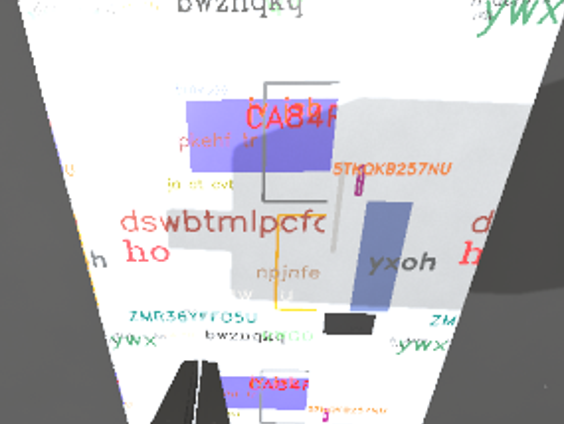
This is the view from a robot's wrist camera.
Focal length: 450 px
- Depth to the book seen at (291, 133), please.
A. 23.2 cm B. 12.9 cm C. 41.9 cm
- B
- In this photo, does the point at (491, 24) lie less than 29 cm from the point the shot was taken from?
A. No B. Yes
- B
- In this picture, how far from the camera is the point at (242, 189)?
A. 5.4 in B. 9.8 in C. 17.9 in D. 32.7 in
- A
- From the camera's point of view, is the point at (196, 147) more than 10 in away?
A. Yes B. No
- B
